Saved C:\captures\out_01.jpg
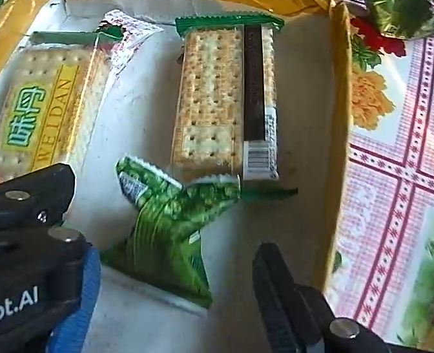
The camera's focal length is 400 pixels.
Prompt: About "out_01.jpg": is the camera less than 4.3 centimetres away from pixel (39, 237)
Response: No.

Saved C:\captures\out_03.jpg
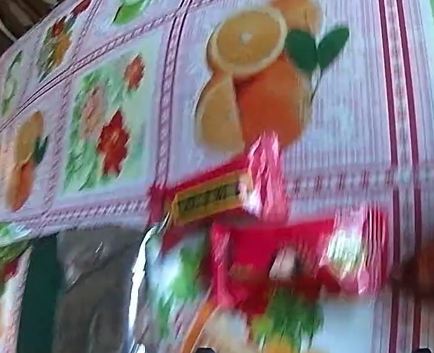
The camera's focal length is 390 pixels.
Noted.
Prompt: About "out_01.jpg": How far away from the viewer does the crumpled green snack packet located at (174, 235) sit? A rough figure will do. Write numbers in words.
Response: Fourteen centimetres.

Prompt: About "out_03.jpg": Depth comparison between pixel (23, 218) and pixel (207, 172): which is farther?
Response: Pixel (23, 218).

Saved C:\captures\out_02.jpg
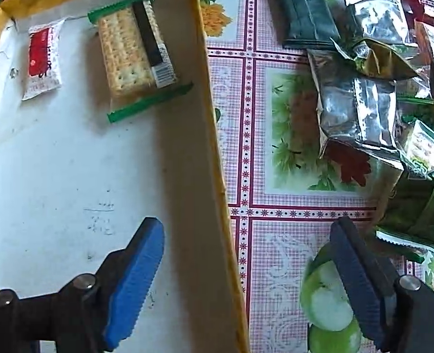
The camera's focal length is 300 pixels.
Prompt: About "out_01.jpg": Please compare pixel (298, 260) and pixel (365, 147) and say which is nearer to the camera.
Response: Pixel (298, 260).

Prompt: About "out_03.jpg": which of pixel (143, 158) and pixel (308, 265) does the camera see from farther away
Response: Pixel (143, 158).

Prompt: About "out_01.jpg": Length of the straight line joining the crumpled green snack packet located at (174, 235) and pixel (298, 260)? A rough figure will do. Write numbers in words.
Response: Six centimetres.

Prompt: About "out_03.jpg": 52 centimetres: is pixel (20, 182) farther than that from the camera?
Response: No.

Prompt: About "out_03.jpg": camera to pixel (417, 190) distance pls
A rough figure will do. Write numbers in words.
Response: Twelve centimetres.

